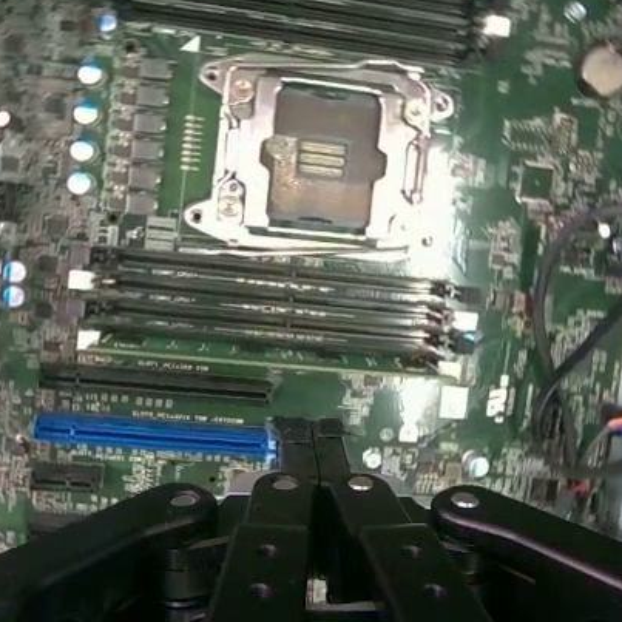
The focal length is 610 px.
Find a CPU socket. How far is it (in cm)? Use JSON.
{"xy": [324, 142], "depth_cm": 24.2}
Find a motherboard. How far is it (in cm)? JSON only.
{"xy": [266, 162], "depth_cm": 23.9}
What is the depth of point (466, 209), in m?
0.252
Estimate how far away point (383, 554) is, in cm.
8.3
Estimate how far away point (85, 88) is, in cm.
23.3
